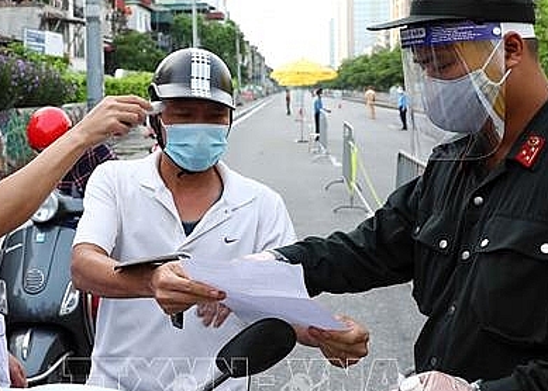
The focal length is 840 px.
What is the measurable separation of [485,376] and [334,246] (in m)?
0.59

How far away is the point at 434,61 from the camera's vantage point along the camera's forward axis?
5.68 feet

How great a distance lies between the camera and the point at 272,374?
2.45m

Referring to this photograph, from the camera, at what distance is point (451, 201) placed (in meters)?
1.82

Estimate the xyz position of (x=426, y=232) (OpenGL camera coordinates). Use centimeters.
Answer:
(33, -8, -184)

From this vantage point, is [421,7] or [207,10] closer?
[421,7]

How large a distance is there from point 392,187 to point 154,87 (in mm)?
12179

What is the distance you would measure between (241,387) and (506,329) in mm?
798

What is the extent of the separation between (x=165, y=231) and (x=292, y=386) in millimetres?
578

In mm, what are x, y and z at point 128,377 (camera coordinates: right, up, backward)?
(-371, -466, -2154)

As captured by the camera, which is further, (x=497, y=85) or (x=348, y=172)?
(x=348, y=172)

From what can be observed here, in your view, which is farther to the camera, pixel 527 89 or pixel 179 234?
pixel 179 234

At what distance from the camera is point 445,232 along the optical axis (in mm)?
1774

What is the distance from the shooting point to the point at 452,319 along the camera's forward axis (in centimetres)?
167

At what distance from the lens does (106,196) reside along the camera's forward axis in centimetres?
237

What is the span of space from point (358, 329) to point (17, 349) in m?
2.37

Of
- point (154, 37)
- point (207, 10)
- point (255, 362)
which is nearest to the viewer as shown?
point (255, 362)

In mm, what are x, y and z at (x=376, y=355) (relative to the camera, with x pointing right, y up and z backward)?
(649, -1010, -5402)

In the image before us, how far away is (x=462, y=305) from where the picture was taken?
1.64 metres

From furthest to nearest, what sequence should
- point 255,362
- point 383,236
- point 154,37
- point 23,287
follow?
point 154,37 → point 23,287 → point 383,236 → point 255,362

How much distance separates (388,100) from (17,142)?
2534 inches

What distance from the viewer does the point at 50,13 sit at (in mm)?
40006

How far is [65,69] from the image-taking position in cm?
2340
